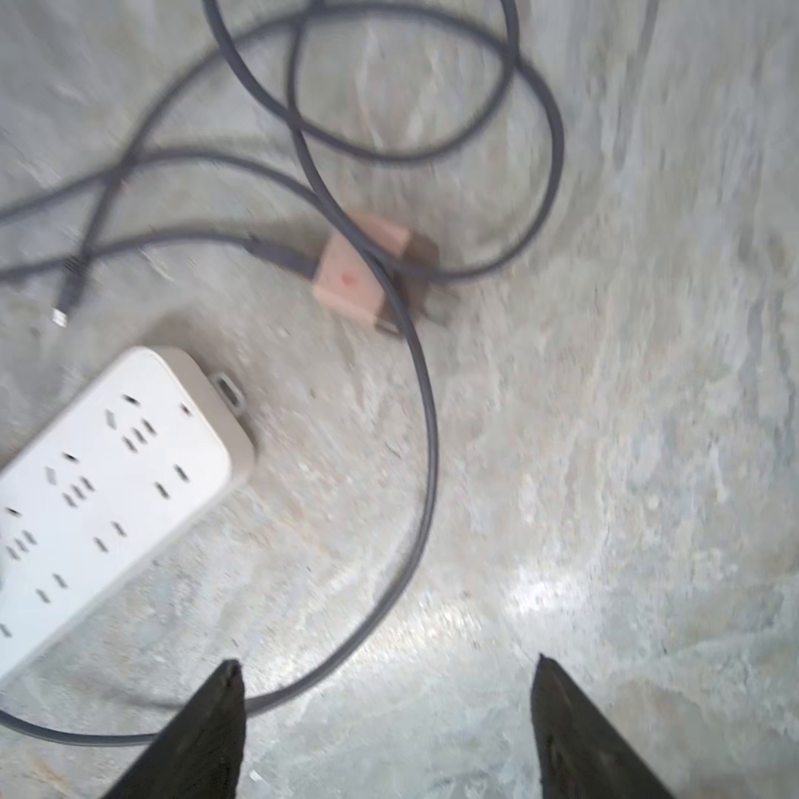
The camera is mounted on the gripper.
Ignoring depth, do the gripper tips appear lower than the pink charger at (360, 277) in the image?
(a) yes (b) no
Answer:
a
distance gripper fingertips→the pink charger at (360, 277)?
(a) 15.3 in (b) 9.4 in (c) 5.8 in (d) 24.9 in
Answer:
c
